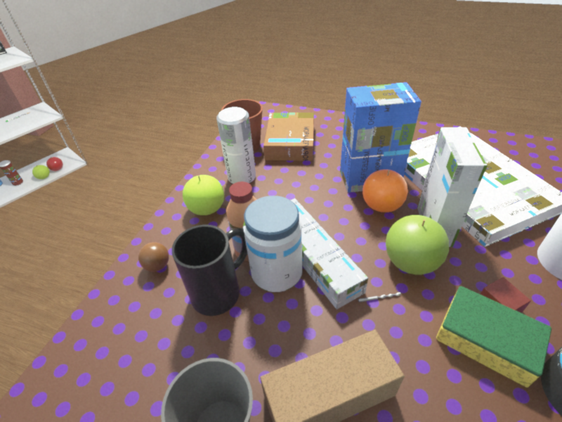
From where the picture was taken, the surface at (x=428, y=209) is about 22.1 inches away.
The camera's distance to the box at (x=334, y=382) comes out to 14.6 inches.
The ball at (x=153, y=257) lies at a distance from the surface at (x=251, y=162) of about 9.4 inches.
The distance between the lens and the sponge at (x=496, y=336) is 16.4 inches.
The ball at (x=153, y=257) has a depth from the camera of 20.6 inches.
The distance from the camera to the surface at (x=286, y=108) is 34.6 inches.
